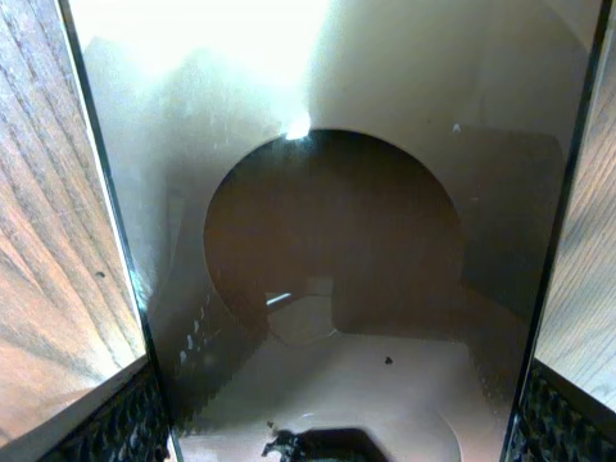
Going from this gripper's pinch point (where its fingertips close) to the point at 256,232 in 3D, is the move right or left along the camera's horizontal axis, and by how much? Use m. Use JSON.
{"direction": "left", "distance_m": 0.018}

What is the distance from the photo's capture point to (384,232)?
0.251 feet

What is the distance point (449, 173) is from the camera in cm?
7.0

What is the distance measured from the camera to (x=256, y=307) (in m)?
0.086

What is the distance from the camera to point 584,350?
1.238 feet

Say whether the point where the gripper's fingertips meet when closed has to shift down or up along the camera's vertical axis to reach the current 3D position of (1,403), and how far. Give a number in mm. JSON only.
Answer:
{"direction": "down", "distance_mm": 60}

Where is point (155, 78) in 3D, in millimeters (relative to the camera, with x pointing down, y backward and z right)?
(-24, -69, -24)

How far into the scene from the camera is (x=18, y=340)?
208 millimetres

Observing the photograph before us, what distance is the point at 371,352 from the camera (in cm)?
8.7

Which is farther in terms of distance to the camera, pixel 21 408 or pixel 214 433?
pixel 21 408

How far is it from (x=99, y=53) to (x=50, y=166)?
9.8 centimetres

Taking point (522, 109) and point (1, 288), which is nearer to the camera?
point (522, 109)

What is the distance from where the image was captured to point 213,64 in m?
0.066

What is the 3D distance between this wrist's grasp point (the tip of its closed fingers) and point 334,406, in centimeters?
0.7

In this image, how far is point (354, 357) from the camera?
8.8cm

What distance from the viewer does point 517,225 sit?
7.2 cm

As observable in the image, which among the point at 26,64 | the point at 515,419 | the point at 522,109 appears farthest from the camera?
the point at 26,64

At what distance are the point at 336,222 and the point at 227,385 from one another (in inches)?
1.83

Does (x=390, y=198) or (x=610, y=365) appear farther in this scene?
(x=610, y=365)

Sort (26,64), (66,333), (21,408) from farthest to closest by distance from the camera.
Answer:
(21,408), (66,333), (26,64)

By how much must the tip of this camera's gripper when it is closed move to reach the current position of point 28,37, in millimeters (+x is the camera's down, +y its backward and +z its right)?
(-87, -27, -85)

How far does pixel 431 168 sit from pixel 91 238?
0.489 feet

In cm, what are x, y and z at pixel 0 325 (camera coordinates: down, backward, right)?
(4.2, -19.8, -13.6)

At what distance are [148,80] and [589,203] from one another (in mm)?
236

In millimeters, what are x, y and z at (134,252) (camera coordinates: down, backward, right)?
(4, -82, -33)

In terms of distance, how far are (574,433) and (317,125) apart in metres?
0.066
